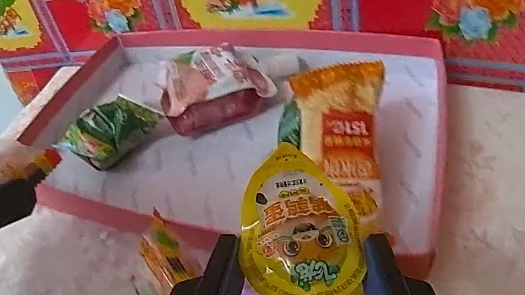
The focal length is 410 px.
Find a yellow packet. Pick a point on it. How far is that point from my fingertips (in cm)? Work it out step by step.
Where the fingertips would meet: pixel (309, 252), depth: about 12.9 cm
Yellow packet: pixel (302, 244), depth: about 10.6 cm
Ahead = object depth - fingertip depth = 10.6 - 12.9 = -2.3 cm
Right of the fingertips: about -0.2 cm
Down from the fingertips: about -0.9 cm
Straight-line distance = sqrt(ahead^2 + right^2 + down^2) = sqrt((-2.3)^2 + (-0.2)^2 + (-0.9)^2) = 2.5 cm
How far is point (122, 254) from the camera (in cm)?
20.9
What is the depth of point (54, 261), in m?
0.207
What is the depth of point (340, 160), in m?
0.190
